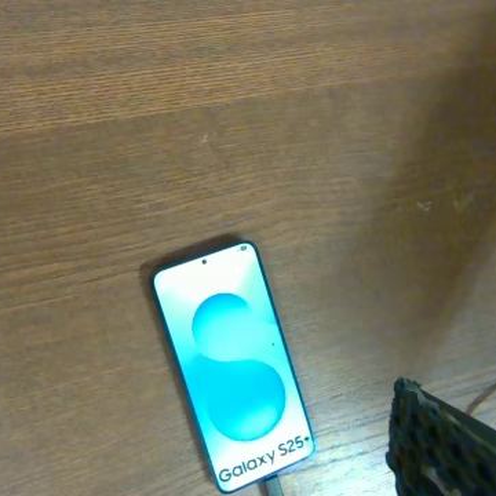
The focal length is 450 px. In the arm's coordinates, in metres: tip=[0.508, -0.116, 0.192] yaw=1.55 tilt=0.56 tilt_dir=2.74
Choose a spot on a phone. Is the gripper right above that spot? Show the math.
Phone: at (221, 321)
Going straight down, the gripper lands at: (115, 318)
Offset right in the picture ≈ 0.068 m
Offset up in the picture ≈ -0.003 m
Picture right, in the arm's axes = (cos(yaw), sin(yaw)) = (cos(1.55), sin(1.55)) = (0.021, 1.000)
Picture up, in the arm's axes = (-sin(yaw), cos(yaw)) = (-1.000, 0.021)
Move = offset right × picture right + offset up × picture up = 0.068 × (0.021, 1.000) + (-0.003) × (-1.000, 0.021) = (0.004, 0.068) m
Target = tip + move = (0.508, -0.116) + (0.004, 0.068) = (0.512, -0.048) m
Length of the move = √(0.004² + 0.068²) = 0.068 m
Lined up (within 0.02 m)? 0.068 ≥ 0.02, so no
